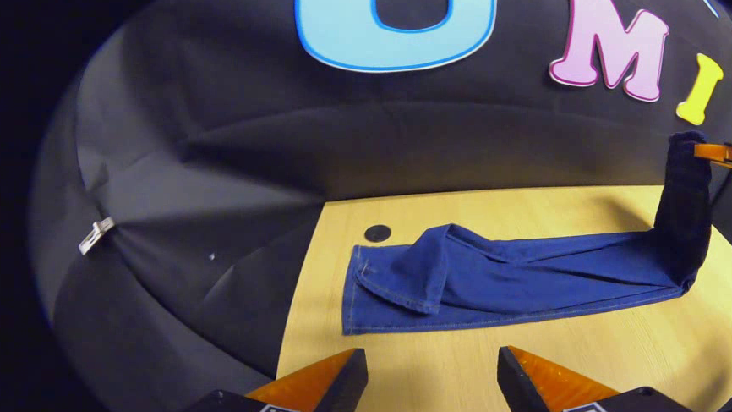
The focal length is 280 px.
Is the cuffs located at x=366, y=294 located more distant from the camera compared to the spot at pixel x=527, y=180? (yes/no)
no

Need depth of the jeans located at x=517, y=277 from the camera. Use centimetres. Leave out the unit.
36.4

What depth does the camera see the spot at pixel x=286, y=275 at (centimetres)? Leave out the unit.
58.9

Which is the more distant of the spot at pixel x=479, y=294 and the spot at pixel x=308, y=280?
spot at pixel x=308, y=280

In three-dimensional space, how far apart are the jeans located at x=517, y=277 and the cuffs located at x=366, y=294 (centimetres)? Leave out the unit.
24.5

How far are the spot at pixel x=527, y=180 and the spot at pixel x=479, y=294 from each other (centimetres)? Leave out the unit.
36.7

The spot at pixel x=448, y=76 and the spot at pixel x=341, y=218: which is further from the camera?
spot at pixel x=341, y=218

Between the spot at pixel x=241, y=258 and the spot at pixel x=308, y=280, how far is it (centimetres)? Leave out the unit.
22.6

